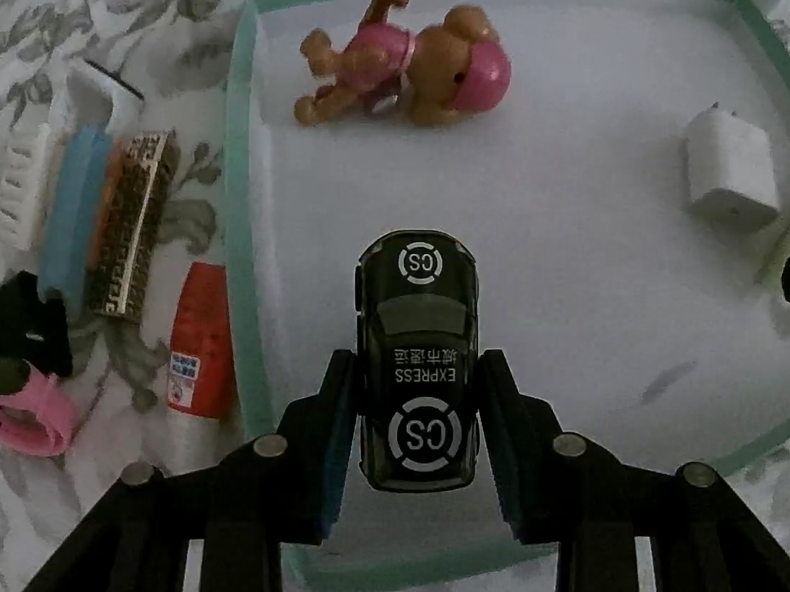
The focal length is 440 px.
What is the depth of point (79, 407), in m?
0.137
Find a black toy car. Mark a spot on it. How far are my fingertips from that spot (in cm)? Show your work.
Where the fingertips would meet: pixel (412, 364), depth: about 13.1 cm
Black toy car: pixel (417, 286), depth: about 11.0 cm
Ahead = object depth - fingertip depth = 11.0 - 13.1 = -2.1 cm
Right of the fingertips: about 0.1 cm
Down from the fingertips: about -2.5 cm
Distance = sqrt(ahead^2 + right^2 + down^2) = sqrt((-2.1)^2 + 0.1^2 + (-2.5)^2) = 3.3 cm
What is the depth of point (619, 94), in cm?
18.2
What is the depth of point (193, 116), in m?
0.180
